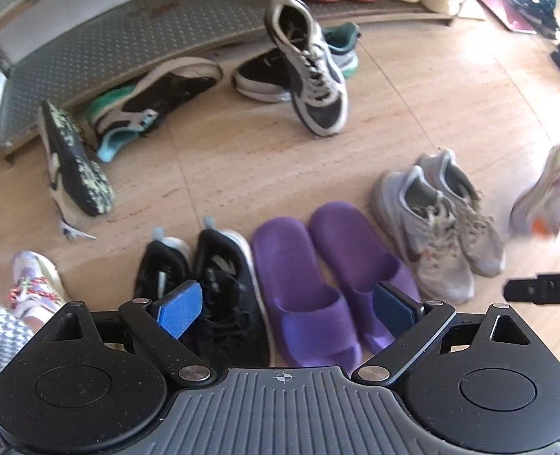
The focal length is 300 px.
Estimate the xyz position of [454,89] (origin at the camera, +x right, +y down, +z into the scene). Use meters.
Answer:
(0.393, -0.307, 0.546)

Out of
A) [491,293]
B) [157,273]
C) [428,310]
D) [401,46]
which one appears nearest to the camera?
[428,310]

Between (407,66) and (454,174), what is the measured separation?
311 millimetres

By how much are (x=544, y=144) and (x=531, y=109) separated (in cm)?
11.1

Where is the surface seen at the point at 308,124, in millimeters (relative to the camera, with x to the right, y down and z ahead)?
(46, -166, 469)

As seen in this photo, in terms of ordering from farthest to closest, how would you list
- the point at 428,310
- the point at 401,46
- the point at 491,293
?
the point at 401,46
the point at 491,293
the point at 428,310

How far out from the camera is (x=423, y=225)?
1.261ft

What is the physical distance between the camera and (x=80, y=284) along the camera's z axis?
1.369 ft

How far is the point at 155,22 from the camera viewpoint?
51.3 centimetres

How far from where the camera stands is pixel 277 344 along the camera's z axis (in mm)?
388

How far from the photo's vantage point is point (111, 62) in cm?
48.4

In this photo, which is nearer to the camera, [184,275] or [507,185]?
[184,275]

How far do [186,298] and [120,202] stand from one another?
16.67 inches

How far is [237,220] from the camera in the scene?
1.487 ft

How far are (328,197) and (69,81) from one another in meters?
0.59

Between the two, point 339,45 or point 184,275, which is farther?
point 339,45

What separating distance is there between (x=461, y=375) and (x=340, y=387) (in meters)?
0.03

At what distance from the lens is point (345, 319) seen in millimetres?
357

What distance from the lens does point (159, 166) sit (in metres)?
0.48

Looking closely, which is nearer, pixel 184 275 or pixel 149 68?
pixel 184 275

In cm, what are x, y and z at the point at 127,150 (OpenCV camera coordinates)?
(-27.7, -13.6, 48.7)

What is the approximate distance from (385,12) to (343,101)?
33.4 cm

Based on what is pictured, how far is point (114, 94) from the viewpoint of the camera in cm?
42.8
